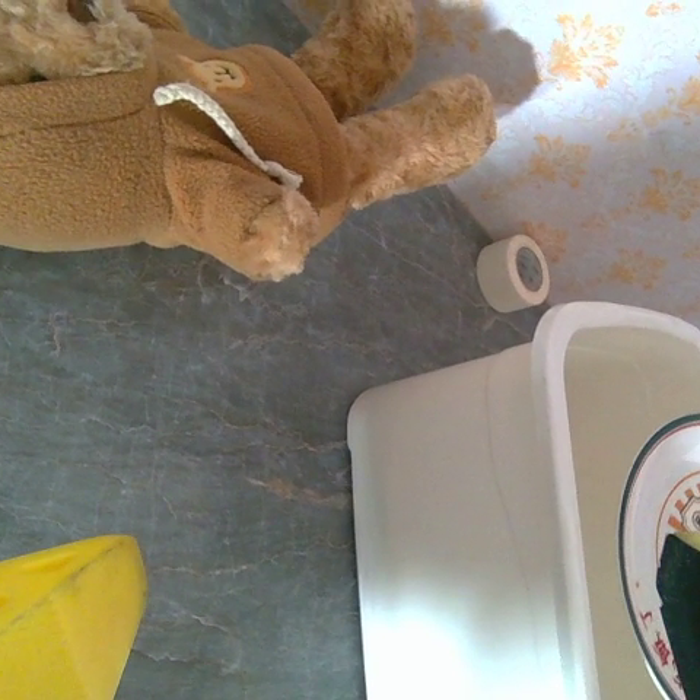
For a grab at the centre of this view, which way should the robot correct to get the brown plush toy, left or right?
[A] right [B] left
[B]
Which of the white tape roll or the brown plush toy sits with a smaller gap to the image's upper border?
[A] the brown plush toy [B] the white tape roll
[A]
Suppose each object is pasted where the other one was. Is the brown plush toy now to the right or left of the white tape roll?
[A] left [B] right
[B]
Is the sign of range_to(the brown plush toy) minus range_to(the white tape roll) negative or positive?
[A] positive [B] negative
[B]
To touch the brown plush toy, would the camera have to travel farther than the white tape roll is from it?
[A] no [B] yes
[A]
Does the white tape roll lie within pixel columns 0 to width / 2?
[A] no [B] yes
[A]
